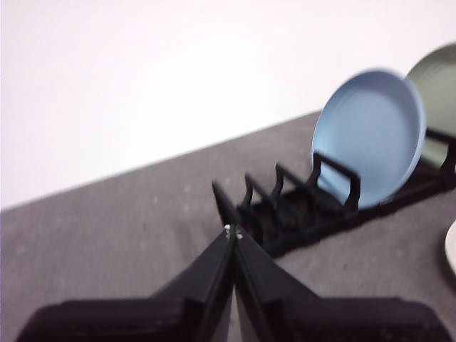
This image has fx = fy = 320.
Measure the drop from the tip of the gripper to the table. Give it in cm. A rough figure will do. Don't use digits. Twenty-one centimetres.
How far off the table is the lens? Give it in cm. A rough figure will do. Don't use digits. Twenty-nine centimetres.
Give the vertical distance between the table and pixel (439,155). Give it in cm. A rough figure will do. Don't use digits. Four centimetres.
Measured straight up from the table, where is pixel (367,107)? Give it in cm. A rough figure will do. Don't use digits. Thirteen centimetres.
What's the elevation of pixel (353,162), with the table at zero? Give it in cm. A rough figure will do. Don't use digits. Six centimetres.
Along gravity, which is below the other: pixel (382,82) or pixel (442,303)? Pixel (442,303).
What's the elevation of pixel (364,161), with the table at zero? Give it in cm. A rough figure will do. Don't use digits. Six centimetres.
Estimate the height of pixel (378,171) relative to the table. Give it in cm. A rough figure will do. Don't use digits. Six centimetres.
